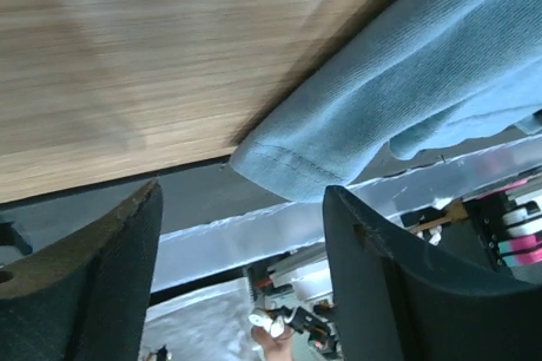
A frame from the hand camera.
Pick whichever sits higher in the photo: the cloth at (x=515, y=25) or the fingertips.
the cloth at (x=515, y=25)
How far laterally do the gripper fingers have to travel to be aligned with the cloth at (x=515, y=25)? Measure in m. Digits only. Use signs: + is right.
0.072
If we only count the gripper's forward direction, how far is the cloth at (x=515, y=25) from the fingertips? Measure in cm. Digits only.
1.6
